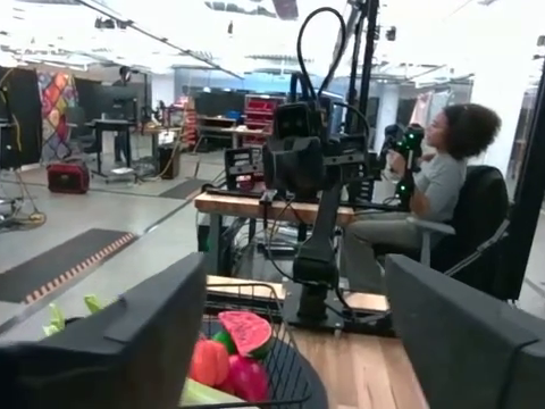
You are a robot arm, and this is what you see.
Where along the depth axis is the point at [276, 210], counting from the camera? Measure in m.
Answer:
1.8
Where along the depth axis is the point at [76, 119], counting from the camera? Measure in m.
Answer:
5.3
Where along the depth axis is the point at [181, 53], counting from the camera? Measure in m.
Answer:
5.4
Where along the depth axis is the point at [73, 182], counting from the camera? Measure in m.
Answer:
4.9
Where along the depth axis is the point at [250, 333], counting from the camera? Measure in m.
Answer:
0.5
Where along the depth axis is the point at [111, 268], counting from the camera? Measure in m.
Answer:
2.9
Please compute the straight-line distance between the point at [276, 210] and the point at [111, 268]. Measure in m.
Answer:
1.8
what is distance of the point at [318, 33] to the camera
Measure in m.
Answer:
4.9
